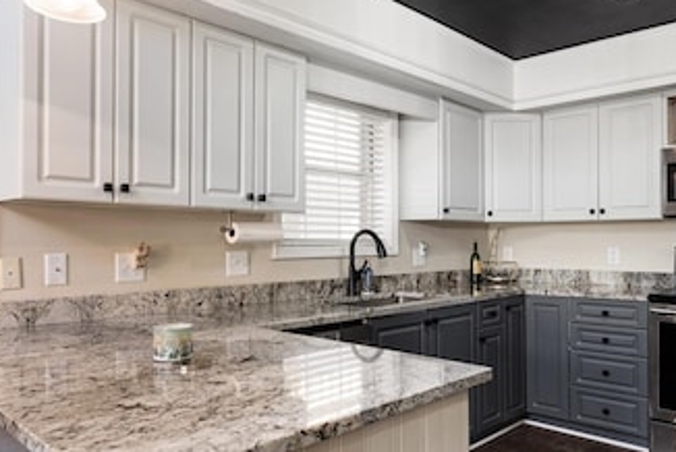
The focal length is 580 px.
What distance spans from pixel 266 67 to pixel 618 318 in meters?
2.53

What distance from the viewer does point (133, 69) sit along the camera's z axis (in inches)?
90.4

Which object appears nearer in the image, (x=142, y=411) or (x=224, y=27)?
(x=142, y=411)

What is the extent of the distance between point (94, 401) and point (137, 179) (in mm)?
1313

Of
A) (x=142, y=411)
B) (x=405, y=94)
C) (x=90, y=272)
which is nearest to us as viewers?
(x=142, y=411)

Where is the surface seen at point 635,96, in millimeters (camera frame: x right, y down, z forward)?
(1914, -821, 3735)

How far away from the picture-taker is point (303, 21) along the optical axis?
2705 mm

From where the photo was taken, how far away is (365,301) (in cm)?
324

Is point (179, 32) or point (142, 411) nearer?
point (142, 411)

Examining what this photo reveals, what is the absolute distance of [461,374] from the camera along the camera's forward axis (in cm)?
129

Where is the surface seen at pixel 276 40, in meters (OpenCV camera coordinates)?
(-0.28, -0.86, 2.77)

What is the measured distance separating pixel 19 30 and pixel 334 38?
1.36 metres

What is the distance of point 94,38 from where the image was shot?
7.19 ft

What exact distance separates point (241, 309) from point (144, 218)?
2.10 ft

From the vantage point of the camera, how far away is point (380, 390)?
1.16 metres

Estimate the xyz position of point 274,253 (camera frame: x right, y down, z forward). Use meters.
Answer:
(-0.34, 0.16, 3.15)

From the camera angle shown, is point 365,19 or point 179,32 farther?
point 365,19

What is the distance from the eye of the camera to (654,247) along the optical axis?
3860 millimetres

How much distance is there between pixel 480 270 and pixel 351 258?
1451 mm

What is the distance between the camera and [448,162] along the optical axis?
152 inches

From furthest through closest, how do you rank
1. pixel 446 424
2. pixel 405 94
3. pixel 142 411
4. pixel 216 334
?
pixel 405 94 > pixel 216 334 > pixel 446 424 > pixel 142 411

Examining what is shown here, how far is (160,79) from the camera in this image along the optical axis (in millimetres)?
2377

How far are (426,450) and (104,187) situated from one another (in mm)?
1559
